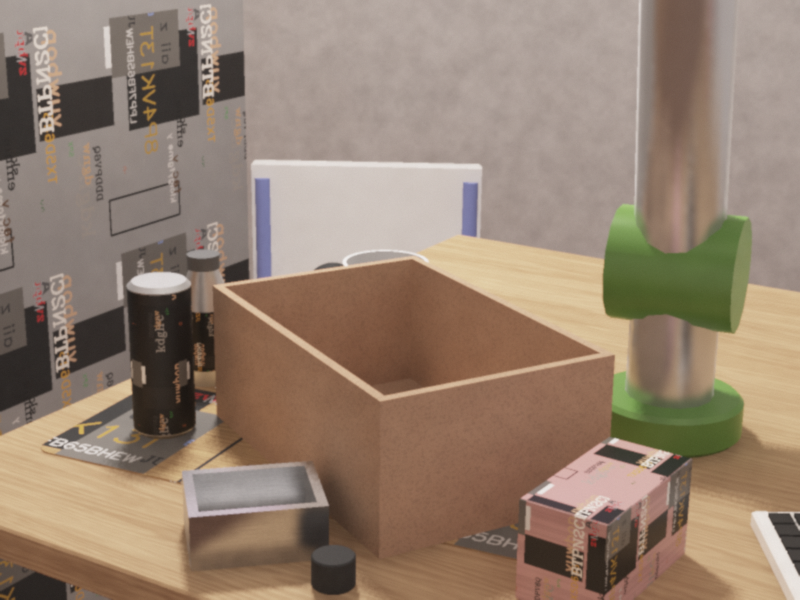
Measured from the camera, the can seen at x=161, y=354 is 46.3 inches away.
The depth at the tray seen at x=254, y=525 is 38.8 inches.
For pixel x=774, y=305 versus the cylinder seen at x=333, y=570, closer to the camera is the cylinder seen at x=333, y=570.
In the real scene, the box seen at x=603, y=524 and the cylinder seen at x=333, y=570 are separated by 7.3 inches, point to point.
As for pixel x=235, y=400 and the box seen at x=603, y=524, the farther away is pixel x=235, y=400.
The 3D distance between pixel x=677, y=135 and the tray seen at x=254, y=525 comes to 17.3 inches.
